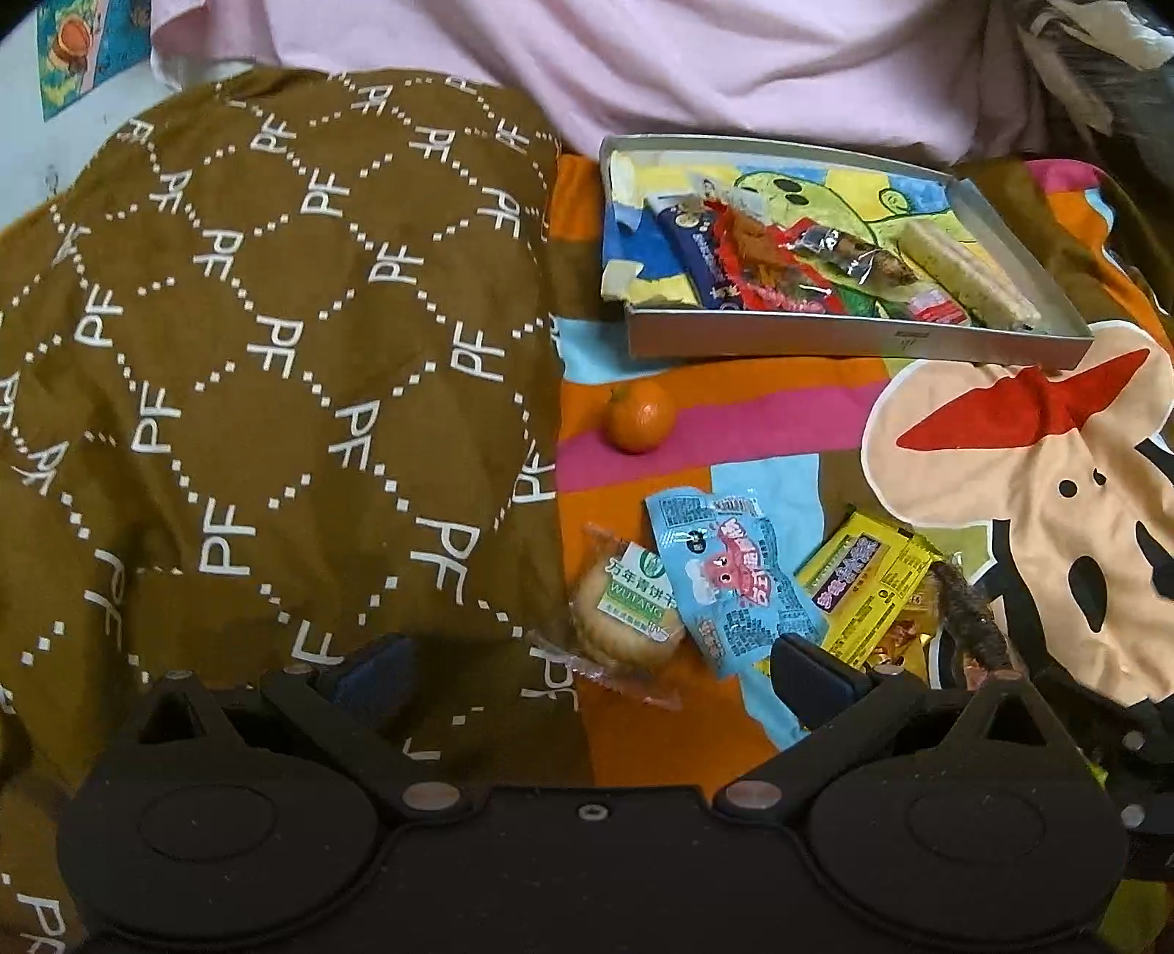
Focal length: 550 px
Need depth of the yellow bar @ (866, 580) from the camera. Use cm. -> The yellow bar @ (866, 580) lies at roughly 23.2 cm from the camera.
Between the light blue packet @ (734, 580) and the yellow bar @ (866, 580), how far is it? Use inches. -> The vector from the yellow bar @ (866, 580) to the light blue packet @ (734, 580) has a length of 2.7 in.
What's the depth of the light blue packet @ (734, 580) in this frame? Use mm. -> The depth of the light blue packet @ (734, 580) is 223 mm.
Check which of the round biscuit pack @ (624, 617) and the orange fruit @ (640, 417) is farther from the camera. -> Of the round biscuit pack @ (624, 617) and the orange fruit @ (640, 417), the one sitting further away is the orange fruit.
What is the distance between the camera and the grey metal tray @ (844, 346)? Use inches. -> From where the picture was taken, the grey metal tray @ (844, 346) is about 11.2 in away.
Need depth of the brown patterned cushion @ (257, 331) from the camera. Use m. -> In this image, the depth of the brown patterned cushion @ (257, 331) is roughly 0.224 m.
